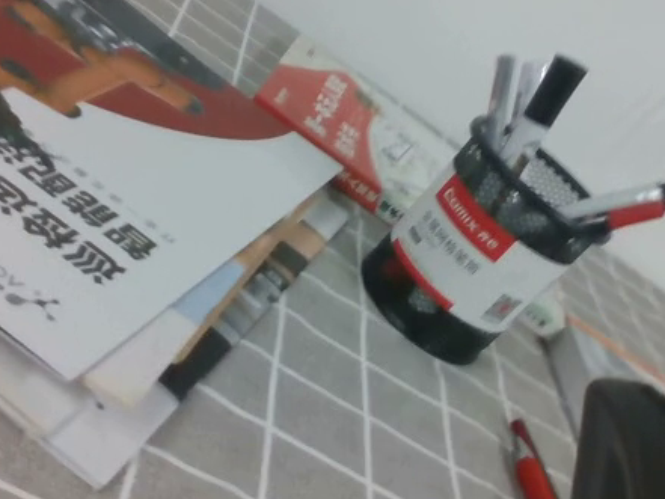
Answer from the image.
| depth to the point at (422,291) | 47 centimetres |
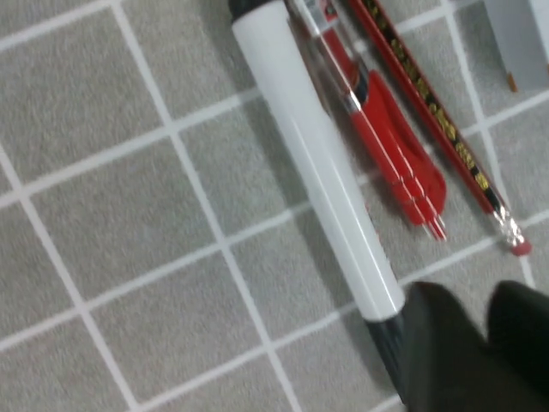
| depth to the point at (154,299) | 17 centimetres |
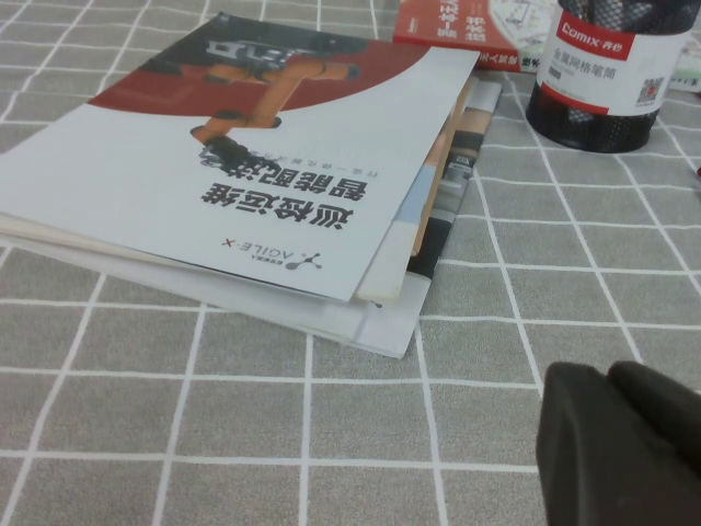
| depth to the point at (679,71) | 51 centimetres |
